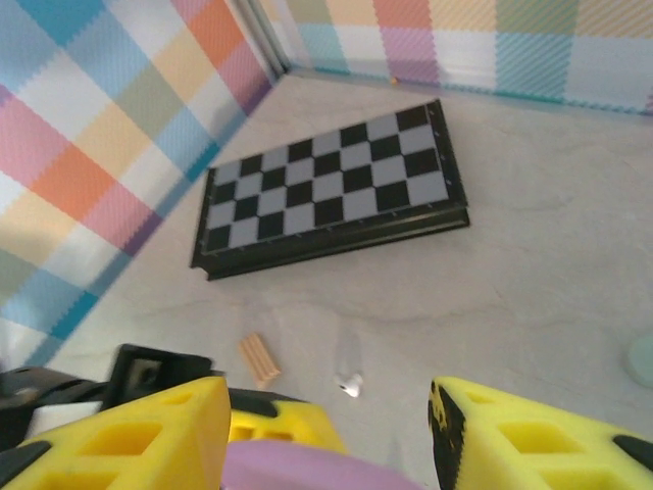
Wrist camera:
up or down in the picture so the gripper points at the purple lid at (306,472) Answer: Down.
